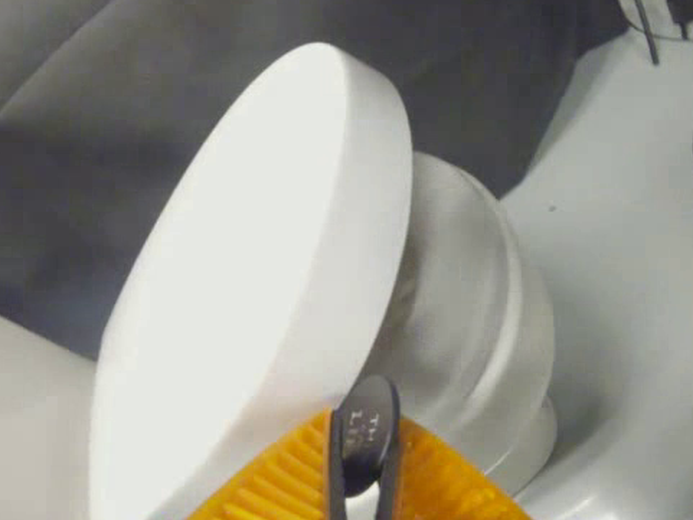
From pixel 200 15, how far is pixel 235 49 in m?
0.071

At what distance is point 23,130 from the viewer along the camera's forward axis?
1.703ft

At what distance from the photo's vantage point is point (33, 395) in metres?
0.371

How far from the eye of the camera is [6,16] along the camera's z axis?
40.7cm

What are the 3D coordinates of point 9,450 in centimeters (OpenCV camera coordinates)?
(-29.6, 19.5, 30.4)

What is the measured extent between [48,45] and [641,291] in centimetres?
88.9

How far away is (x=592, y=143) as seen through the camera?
80.0cm

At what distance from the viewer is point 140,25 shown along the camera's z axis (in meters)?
0.480

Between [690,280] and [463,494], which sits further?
[690,280]

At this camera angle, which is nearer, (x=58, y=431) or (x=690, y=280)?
(x=58, y=431)

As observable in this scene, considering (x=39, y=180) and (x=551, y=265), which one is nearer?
(x=39, y=180)

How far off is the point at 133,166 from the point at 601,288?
0.703 meters

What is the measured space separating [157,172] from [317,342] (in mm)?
578

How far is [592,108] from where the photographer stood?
84.3cm

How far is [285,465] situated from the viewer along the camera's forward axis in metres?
0.111

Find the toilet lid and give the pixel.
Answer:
(252, 281)

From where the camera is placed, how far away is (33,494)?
288 millimetres

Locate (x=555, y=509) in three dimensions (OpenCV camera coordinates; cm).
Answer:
(22.9, 32.2, 42.1)
